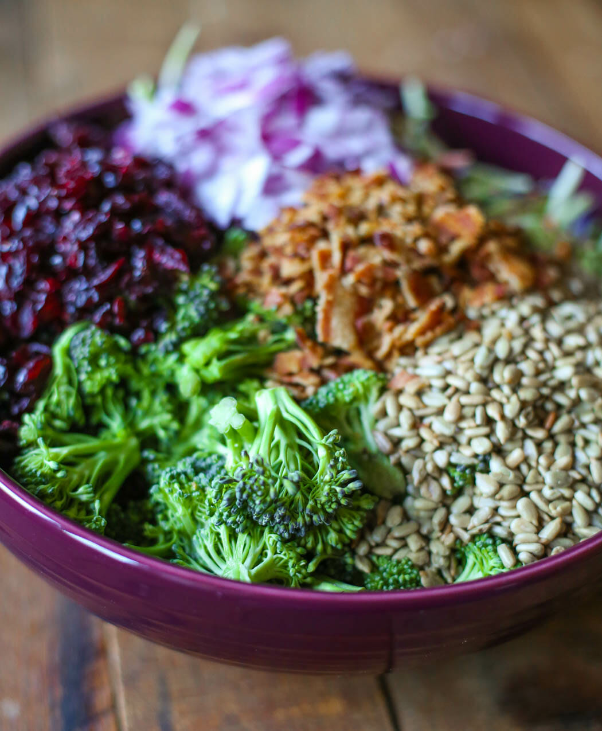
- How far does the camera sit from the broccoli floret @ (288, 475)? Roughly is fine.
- Approximately 0.36 m.
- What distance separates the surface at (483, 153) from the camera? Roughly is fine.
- Approximately 0.53 m.
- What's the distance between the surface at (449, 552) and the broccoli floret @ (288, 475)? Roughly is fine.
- Approximately 0.06 m.
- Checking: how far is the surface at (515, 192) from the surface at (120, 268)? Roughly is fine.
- Approximately 0.20 m.
